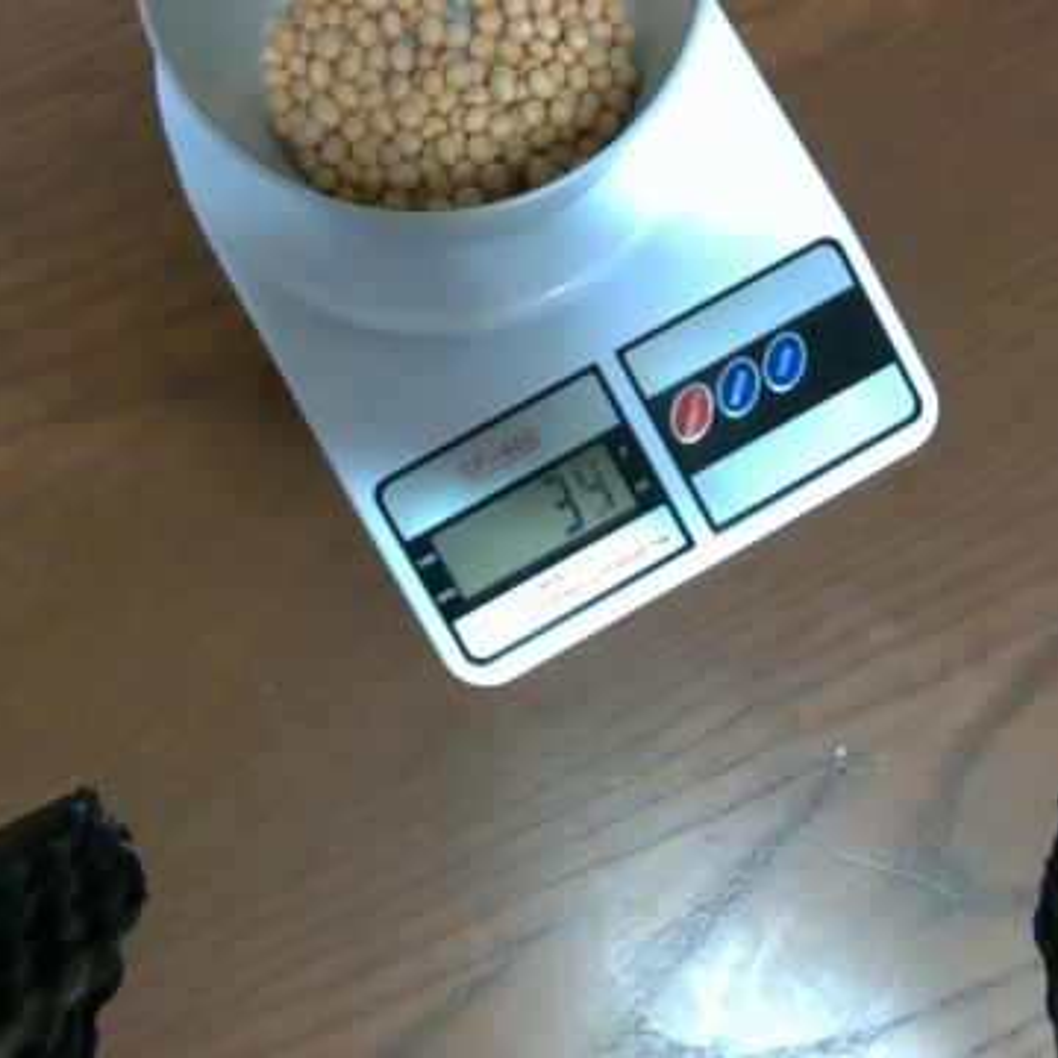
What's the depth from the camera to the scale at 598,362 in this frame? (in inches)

9.9 in

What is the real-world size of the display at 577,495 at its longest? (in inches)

2.0 in

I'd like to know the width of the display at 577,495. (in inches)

0.7 in

